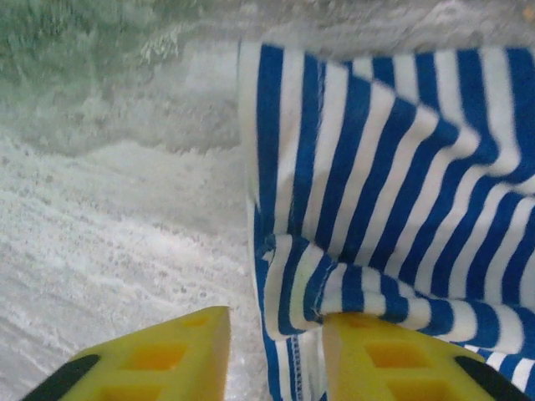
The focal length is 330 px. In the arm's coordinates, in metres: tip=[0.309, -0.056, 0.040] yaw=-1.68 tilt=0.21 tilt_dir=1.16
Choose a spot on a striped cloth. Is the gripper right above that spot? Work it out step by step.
Striped cloth: pixel (378, 191)
Where the gripper would land: (276, 322)
Gap right in the image ≈ 0.025 m
Gap up in the image ≈ 0.037 m
Image right, in the arm's axes = (cos(yaw), sin(yaw)) = (cos(-1.68), sin(-1.68)) = (-0.109, -0.994)
Image up, in the arm's axes = (-sin(yaw), cos(yaw)) = (0.994, -0.109)
Move = gap right × image right + gap up × image up = 0.025 × (-0.109, -0.994) + 0.037 × (0.994, -0.109) = (0.034, -0.029) m
Goal = tip + move = (0.309, -0.056) + (0.034, -0.029) = (0.343, -0.085) m
Length of the move = √(0.034² + (-0.029)²) = 0.045 m
Lined up (within 0.02 m)? 0.045 ≥ 0.02, so no
